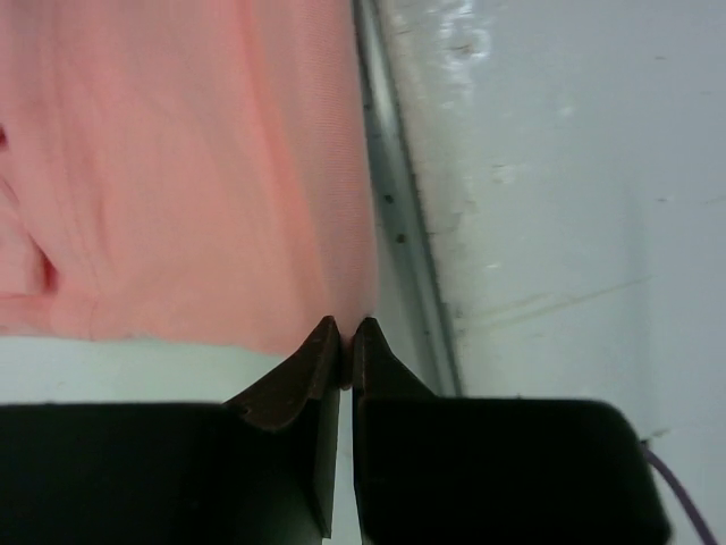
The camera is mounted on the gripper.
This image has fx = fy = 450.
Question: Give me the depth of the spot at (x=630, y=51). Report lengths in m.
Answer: 0.246 metres

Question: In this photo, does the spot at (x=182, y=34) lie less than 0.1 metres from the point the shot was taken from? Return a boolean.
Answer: false

